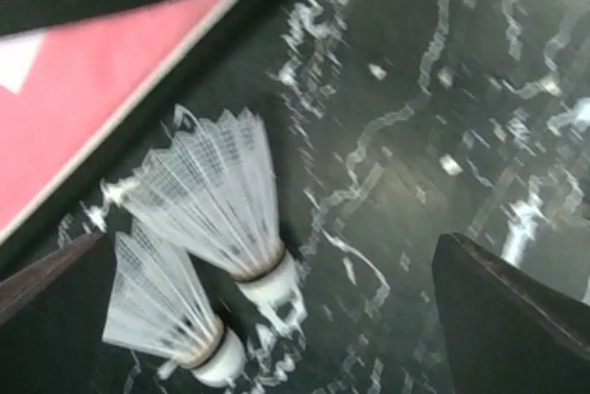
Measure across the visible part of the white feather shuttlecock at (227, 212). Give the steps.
True span: about 4.9 cm
Endpoints: (198, 255), (270, 153)
Apparent span = sqrt((270 - 198)^2 + (255 - 153)^2) = 125 px
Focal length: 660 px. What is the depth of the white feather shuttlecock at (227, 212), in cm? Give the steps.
Distance = focal length * true span / apparent span = 660 * 4.9 / 125 = 25.9 cm
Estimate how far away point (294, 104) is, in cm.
27.7
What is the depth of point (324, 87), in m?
0.273
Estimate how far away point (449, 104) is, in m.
0.263
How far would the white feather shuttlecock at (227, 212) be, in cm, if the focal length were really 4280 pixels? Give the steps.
Distance = focal length * true span / apparent span = 4280 * 4.9 / 125 = 167.8 cm
